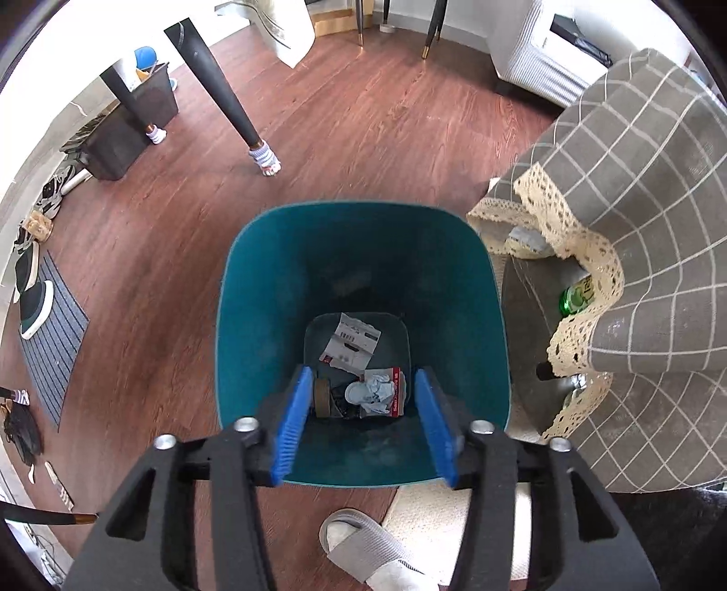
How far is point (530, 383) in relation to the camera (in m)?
0.342

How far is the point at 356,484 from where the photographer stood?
0.163 meters

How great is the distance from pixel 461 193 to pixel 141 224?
2.664ft

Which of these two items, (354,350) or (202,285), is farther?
(202,285)

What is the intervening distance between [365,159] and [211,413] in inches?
25.25

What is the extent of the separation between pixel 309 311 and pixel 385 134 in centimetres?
51.9

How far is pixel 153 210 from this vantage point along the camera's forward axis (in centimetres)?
55.8

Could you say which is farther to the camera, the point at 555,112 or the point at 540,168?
the point at 555,112

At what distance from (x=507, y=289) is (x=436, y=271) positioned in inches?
6.10

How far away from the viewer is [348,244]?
29.4 centimetres

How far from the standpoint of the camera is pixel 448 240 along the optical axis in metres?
0.254

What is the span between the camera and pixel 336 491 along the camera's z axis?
0.400m

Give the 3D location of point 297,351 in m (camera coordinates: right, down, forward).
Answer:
(-0.100, 0.078, 0.423)

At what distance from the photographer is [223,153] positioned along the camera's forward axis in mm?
616

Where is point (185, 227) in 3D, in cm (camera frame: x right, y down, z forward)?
(-41.1, -17.3, 54.2)

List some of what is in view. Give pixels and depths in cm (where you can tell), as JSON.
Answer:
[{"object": "mat", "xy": [50, 336]}, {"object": "teal trash bin", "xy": [255, 318], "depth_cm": 25.8}, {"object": "torn paper label", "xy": [351, 341], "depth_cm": 46.7}, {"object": "grey checked cloth", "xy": [659, 204]}, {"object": "green bottle", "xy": [576, 295], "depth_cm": 32.8}]

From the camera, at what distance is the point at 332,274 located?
365 millimetres

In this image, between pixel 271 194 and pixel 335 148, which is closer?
pixel 271 194
